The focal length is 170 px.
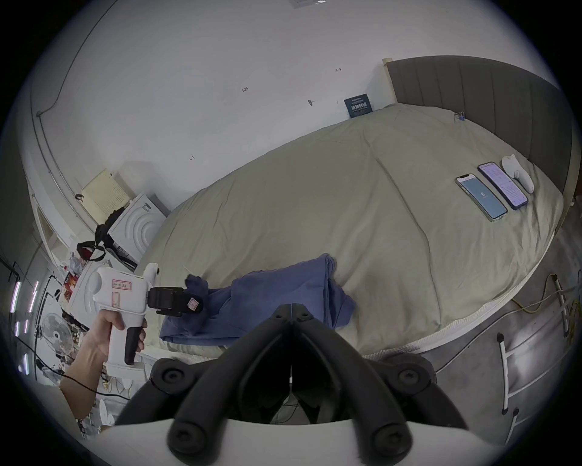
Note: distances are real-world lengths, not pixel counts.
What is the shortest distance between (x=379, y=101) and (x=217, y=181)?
1.326m

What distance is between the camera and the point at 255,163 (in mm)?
990

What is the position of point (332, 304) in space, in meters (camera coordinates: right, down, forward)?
(0.059, 0.103, 0.232)

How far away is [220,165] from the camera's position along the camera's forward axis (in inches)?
48.38

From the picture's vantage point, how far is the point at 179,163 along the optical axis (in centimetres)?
119.1

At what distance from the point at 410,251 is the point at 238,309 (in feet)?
1.067

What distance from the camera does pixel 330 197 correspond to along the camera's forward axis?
42.9 centimetres

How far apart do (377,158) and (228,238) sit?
525 mm

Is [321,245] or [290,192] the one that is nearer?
[321,245]

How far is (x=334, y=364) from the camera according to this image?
0.169ft

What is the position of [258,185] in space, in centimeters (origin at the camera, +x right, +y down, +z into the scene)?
(-13.8, -20.0, 69.4)

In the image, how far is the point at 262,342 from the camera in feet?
0.220

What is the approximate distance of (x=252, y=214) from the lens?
54.5cm

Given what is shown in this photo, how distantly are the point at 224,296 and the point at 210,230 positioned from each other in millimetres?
364

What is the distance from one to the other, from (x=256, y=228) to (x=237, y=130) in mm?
963

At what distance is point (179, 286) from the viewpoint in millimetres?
474

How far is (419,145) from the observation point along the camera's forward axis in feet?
1.318

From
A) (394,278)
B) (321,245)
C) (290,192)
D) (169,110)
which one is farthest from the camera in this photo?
(169,110)

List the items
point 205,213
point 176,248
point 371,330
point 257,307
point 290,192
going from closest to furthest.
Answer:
point 371,330
point 257,307
point 290,192
point 176,248
point 205,213

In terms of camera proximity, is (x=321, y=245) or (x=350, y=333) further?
(x=321, y=245)

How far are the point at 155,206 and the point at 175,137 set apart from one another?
0.695m

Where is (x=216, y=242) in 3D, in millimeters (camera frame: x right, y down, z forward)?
(-248, 32, 536)

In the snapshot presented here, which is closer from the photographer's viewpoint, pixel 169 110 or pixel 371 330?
pixel 371 330
